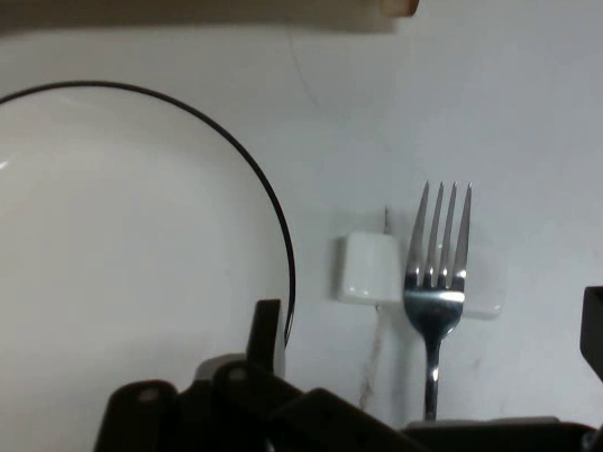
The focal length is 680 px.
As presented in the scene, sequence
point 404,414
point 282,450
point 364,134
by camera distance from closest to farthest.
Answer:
1. point 282,450
2. point 404,414
3. point 364,134

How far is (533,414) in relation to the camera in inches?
12.31

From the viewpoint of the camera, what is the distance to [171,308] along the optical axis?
12.53 inches

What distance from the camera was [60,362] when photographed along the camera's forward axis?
31.3 centimetres

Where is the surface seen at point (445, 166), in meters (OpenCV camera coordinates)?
(0.073, -0.030, 0.342)

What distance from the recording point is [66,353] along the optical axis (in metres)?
0.314

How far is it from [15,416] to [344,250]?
0.164 metres

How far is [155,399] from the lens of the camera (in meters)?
0.124

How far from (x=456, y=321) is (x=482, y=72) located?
0.137 metres

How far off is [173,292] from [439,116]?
160 millimetres

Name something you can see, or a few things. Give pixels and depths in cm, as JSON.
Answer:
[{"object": "fork", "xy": [438, 268], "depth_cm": 31.3}, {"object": "plate", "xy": [97, 289], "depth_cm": 32.0}]

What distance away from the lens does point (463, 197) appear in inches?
13.15

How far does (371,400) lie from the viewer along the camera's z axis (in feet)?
1.032

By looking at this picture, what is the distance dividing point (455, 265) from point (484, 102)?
96mm

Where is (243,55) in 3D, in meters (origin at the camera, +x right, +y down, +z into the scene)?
(-0.030, -0.088, 0.353)

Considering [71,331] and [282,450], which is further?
[71,331]

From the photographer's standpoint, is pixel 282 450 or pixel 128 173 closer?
pixel 282 450

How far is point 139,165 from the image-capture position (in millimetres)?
327
